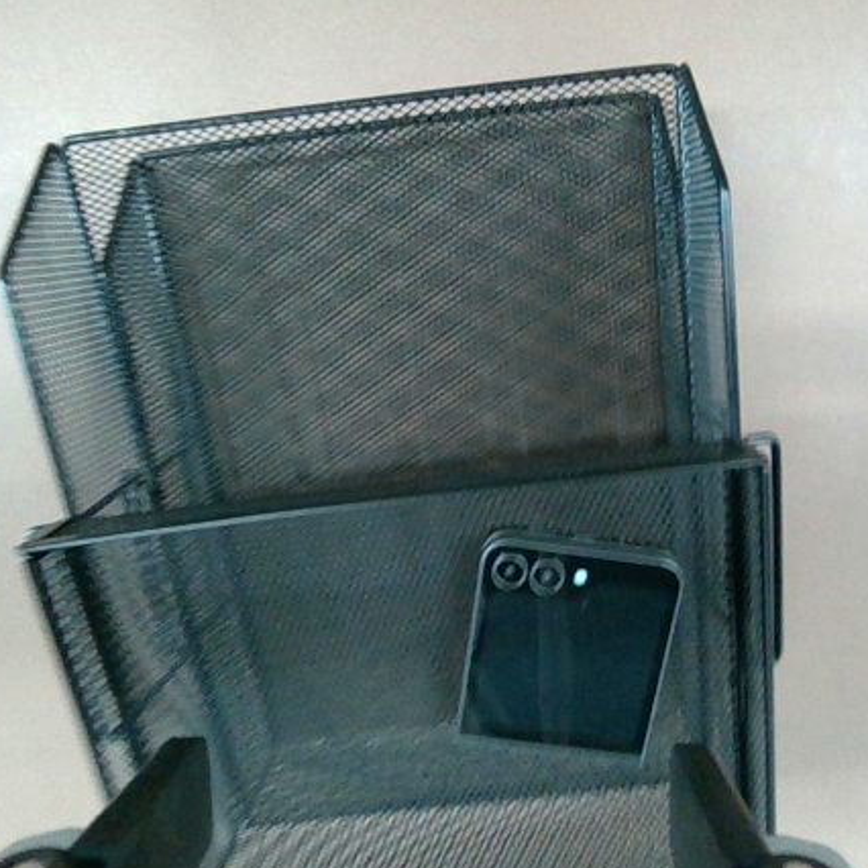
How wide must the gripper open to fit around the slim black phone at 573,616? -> 7.0cm
